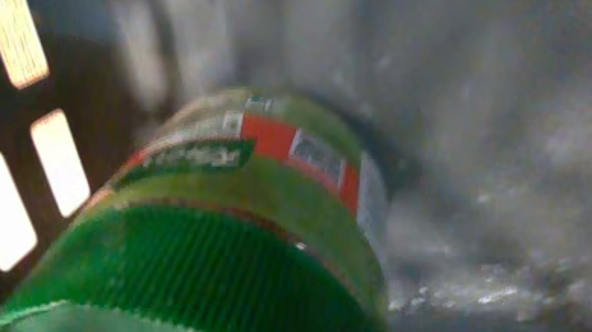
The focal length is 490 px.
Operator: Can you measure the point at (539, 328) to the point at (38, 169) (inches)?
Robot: 5.6 in.
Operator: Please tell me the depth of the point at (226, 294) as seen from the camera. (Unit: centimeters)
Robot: 6.0 cm.
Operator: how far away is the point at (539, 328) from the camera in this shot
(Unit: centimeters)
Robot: 14.6 cm.
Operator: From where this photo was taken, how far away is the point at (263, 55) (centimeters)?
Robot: 12.3 cm.
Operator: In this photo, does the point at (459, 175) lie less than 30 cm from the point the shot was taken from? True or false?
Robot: True.
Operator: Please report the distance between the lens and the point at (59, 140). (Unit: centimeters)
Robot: 11.7 cm.
